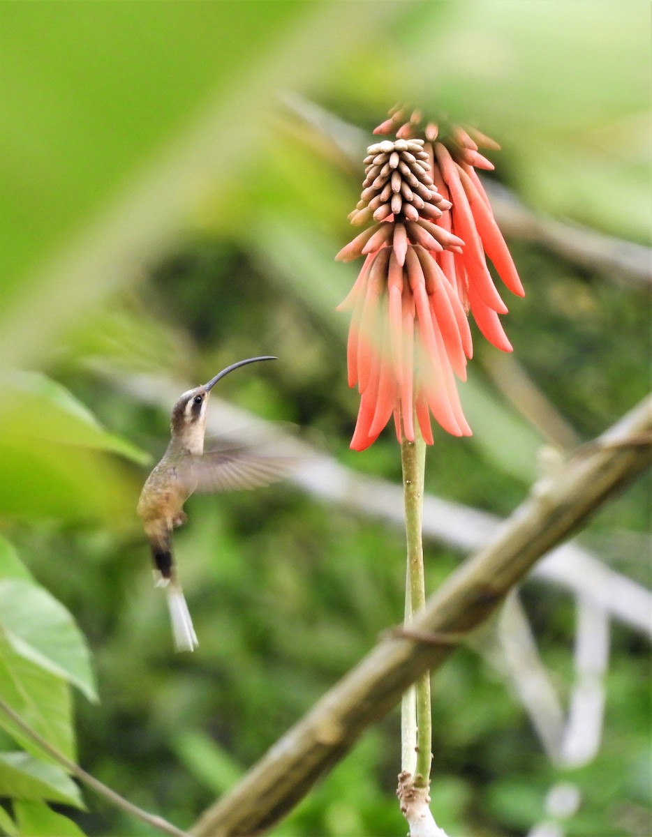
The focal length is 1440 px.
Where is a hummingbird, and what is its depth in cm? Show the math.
Pixel: (187, 480)
Edges: (176, 649), (227, 367)
Span in the image = √((227 − 176)² + (649 − 367)²) = 287 px
Physical span ≈ 15.0 cm
Distance from the camera = focal length × physical span / span in the image = 1440 × 15.0 / 287 = 75.3 cm
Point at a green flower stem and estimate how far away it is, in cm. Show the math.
Pixel: (413, 604)
Edges: (418, 436), (418, 785)
Span in the image = 785 − 436 = 349 px
Physical span ≈ 14.2 cm
Distance from the camera = focal length × physical span / span in the image = 1440 × 14.2 / 349 = 58.6 cm
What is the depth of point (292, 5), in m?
0.334
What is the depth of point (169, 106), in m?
0.331
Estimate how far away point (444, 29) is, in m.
0.358
